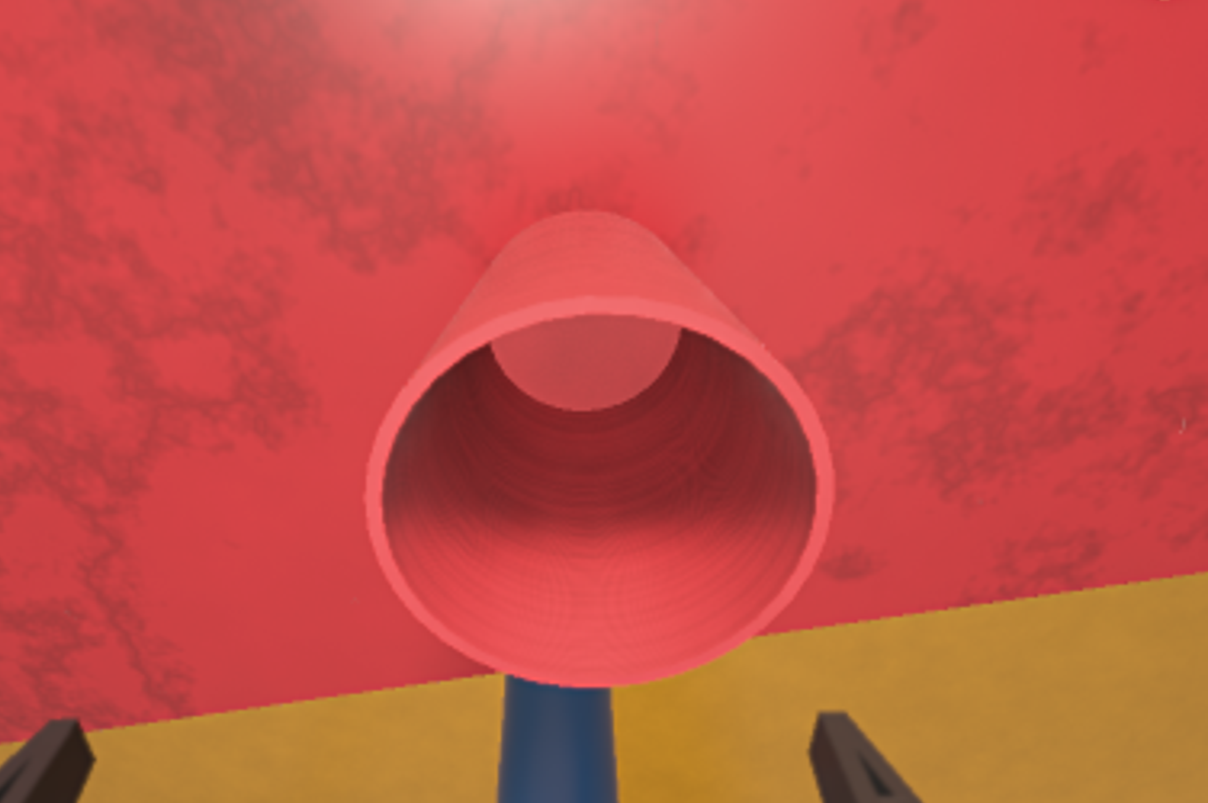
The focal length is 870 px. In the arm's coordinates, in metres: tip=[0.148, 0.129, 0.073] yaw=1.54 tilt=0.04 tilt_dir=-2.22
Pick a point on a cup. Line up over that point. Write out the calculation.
Cup: pixel (595, 467)
Going straight down, the gripper lands at: (512, 275)
Gap right in the image ≈ 0.024 m
Gap up in the image ≈ -0.046 m
Image right, in the arm's axes = (cos(yaw), sin(yaw)) = (cos(1.54), sin(1.54)) = (0.031, 1.000)
Image up, in the arm's axes = (-sin(yaw), cos(yaw)) = (-1.000, 0.031)
Move = gap right * image right + gap up * image up = 0.024 * (0.031, 1.000) + (-0.046) * (-1.000, 0.031) = (0.047, 0.023) m
New position = tip + move = (0.148, 0.129) + (0.047, 0.023) = (0.195, 0.152) m
Length of the move = sqrt(0.047^2 + 0.023^2) = 0.052 m
Already lined up (within 0.02 m)? 0.052 >= 0.02, so no
